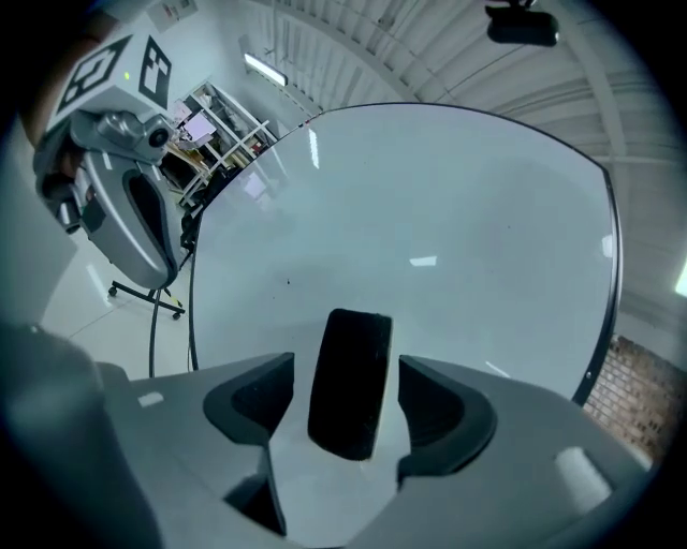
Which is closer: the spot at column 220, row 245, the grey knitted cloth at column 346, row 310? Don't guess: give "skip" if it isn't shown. skip
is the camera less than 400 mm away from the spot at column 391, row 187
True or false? True.
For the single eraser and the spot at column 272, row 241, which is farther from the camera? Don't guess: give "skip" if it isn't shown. The spot at column 272, row 241, by depth.
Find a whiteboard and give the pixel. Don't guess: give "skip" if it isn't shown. column 451, row 247
